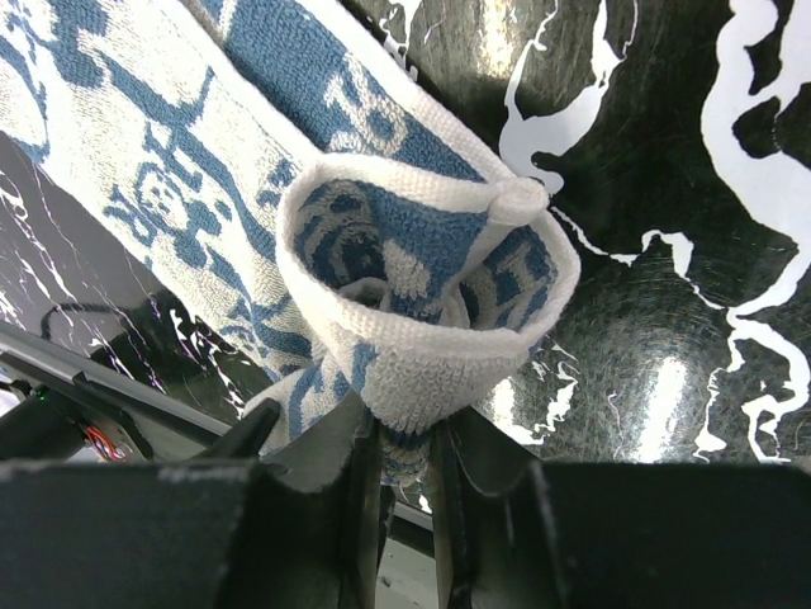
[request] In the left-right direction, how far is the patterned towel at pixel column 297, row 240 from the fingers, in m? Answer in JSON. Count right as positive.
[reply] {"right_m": -0.024}
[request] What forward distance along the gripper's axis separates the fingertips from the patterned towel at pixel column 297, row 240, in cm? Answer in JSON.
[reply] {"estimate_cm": 0.5}
